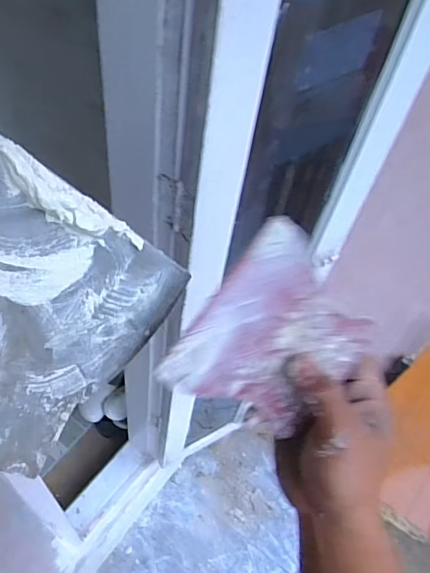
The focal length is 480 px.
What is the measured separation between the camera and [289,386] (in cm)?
33.4

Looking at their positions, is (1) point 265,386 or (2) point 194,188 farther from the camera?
(2) point 194,188

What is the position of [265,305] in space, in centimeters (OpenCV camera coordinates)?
(2.9, 1.5, 32.4)

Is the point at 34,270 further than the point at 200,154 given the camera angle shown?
No

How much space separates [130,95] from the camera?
0.561 metres

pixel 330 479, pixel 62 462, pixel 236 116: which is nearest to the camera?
pixel 330 479

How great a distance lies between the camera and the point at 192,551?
70.55 inches

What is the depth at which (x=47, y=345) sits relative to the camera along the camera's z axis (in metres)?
0.299

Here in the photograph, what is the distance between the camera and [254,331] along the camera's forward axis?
32.6 centimetres

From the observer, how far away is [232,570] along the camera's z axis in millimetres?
1742

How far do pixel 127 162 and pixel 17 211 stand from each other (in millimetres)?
383

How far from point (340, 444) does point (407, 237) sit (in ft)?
3.548

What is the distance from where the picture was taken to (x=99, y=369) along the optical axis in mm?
334

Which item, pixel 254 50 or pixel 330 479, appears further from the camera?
pixel 254 50

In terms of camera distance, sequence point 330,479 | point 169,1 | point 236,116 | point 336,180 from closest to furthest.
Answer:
point 330,479
point 169,1
point 236,116
point 336,180

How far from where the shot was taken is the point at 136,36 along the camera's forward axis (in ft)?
1.674

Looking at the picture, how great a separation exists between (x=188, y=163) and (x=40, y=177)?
0.336 meters

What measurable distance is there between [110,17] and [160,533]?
70.76 inches

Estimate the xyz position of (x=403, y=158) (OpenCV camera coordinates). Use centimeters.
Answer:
(40.3, -27.3, 124.7)

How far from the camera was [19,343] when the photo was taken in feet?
0.932

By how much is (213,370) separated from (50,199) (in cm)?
15.0

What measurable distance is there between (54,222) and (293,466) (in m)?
0.227

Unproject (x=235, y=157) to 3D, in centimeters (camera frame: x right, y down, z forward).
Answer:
(1.6, -14.0, 58.8)
